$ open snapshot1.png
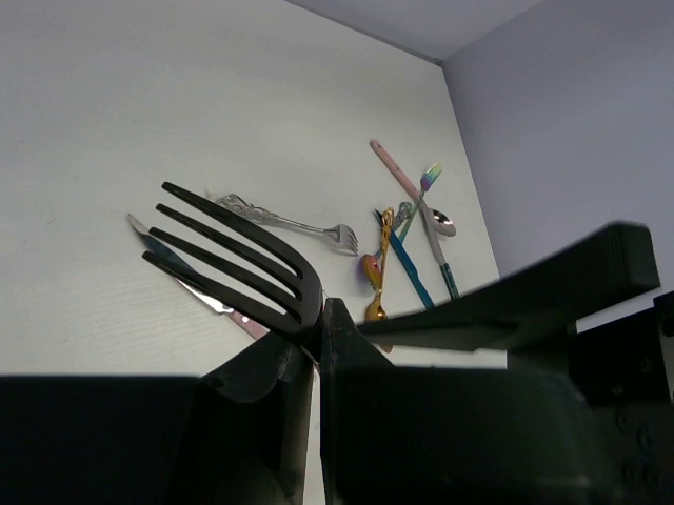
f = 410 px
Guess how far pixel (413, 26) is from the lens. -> Roughly 27.1 in.
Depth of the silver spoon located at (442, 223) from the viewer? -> Roughly 26.1 in.
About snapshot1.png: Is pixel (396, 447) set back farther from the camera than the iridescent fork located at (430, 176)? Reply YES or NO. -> NO.
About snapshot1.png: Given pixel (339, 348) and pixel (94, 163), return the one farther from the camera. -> Pixel (94, 163).
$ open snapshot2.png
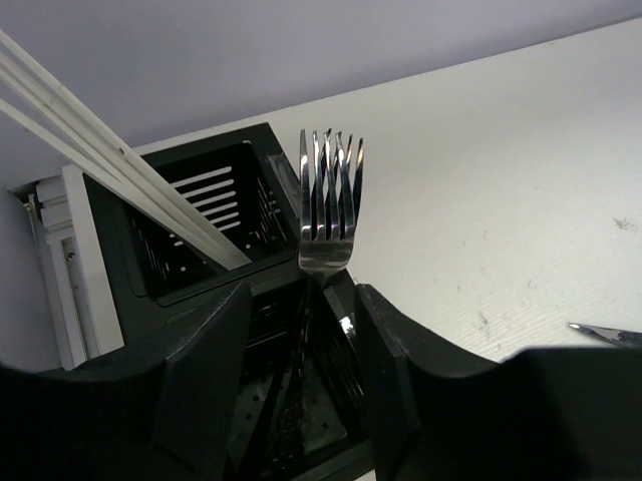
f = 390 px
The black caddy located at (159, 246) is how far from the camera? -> Roughly 9.3 in.
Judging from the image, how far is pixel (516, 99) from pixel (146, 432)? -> Roughly 20.2 in.
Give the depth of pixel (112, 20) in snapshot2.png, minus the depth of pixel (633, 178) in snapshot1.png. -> -16.6 in.
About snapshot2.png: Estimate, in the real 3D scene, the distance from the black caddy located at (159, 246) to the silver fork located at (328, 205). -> Roughly 5.0 in.
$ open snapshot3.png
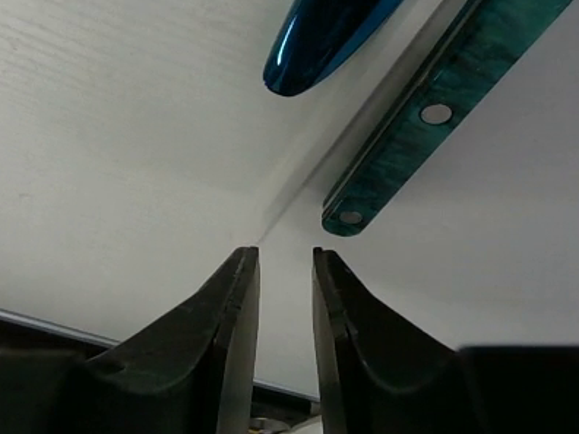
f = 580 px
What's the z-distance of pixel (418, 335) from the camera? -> Roughly 3.5 in.
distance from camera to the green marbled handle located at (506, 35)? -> Roughly 3.9 in.
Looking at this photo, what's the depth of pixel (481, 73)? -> Roughly 4.2 in.
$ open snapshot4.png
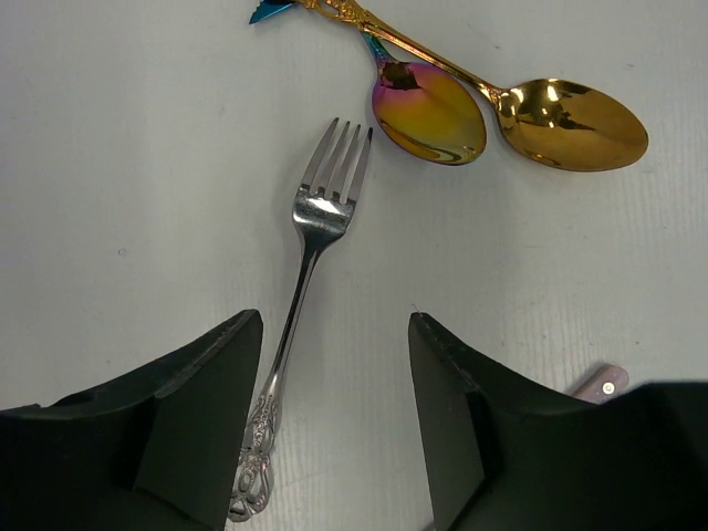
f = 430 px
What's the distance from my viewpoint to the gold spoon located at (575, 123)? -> Roughly 7.6 in.
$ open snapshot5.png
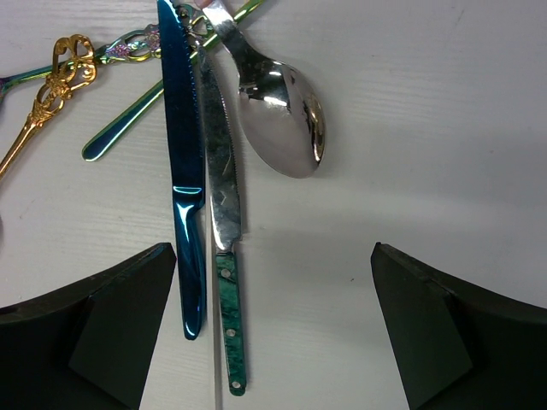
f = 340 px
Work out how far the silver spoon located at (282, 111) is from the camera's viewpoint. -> Roughly 6.2 in.
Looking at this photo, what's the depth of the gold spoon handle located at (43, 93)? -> Roughly 7.7 in.
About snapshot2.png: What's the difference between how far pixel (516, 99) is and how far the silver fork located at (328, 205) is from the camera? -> Roughly 11.7 in.
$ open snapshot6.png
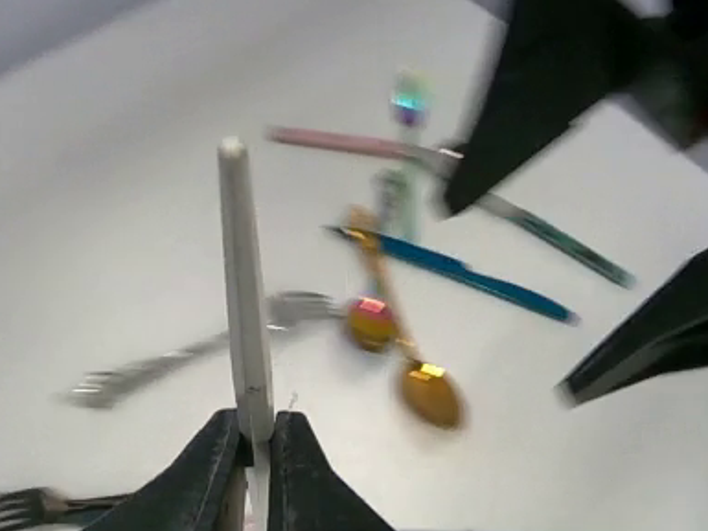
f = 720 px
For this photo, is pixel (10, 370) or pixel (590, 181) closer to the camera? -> Pixel (10, 370).
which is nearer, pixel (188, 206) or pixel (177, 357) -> Pixel (177, 357).
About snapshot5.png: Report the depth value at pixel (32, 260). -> Roughly 9.4 in.
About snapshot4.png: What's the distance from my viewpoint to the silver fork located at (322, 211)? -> Roughly 7.7 in.
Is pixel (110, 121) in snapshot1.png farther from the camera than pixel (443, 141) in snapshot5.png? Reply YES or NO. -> YES.
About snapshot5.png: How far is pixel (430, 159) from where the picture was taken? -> Roughly 7.0 in.
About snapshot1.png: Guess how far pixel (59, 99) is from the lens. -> Roughly 12.0 in.
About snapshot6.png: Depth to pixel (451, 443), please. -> Roughly 20.5 in.
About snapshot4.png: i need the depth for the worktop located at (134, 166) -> Roughly 8.2 in.
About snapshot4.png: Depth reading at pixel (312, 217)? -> Roughly 7.6 in.
